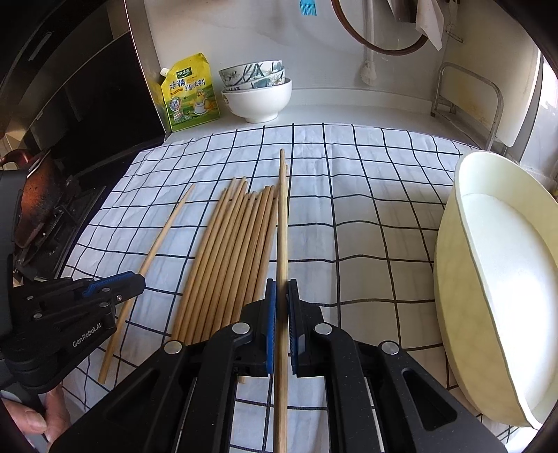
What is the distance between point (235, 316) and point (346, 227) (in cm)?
12.4

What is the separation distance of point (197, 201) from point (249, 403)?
217mm

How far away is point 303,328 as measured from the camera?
80mm

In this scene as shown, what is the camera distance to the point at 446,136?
0.309m

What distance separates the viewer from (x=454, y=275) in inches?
3.86

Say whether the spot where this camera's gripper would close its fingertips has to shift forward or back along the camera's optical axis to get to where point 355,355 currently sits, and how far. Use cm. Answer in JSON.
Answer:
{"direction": "back", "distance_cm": 6.7}

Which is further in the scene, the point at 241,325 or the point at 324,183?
the point at 324,183

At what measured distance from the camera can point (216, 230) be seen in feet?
0.676

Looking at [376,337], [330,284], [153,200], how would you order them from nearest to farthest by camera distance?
[376,337] → [330,284] → [153,200]

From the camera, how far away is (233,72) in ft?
0.869

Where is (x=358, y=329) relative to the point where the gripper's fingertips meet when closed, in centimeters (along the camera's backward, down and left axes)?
(-0.4, 2.8, -5.4)

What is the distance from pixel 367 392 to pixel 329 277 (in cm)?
12.0

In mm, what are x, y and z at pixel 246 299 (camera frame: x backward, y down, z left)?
(-160, 47, 26)

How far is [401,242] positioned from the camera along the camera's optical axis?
0.576ft

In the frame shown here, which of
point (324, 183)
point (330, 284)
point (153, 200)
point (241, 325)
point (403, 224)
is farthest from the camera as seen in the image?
point (153, 200)

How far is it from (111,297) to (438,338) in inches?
9.68

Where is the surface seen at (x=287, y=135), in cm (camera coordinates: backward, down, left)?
(-30.0, -15.7, -1.2)

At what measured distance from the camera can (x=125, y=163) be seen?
37.1 centimetres

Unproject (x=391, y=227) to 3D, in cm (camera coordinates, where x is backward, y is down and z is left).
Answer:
(-18.8, -1.0, -10.8)

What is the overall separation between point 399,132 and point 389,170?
0.094 m

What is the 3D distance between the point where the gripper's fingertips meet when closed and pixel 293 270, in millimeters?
45

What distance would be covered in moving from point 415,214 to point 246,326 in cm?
20.5

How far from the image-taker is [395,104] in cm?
38.9

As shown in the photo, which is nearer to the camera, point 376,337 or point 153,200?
point 376,337

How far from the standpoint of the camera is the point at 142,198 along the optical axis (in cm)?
26.3

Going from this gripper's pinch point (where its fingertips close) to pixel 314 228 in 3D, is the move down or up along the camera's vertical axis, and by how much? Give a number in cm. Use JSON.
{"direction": "up", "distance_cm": 4.5}

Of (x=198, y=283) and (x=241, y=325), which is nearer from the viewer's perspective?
(x=241, y=325)
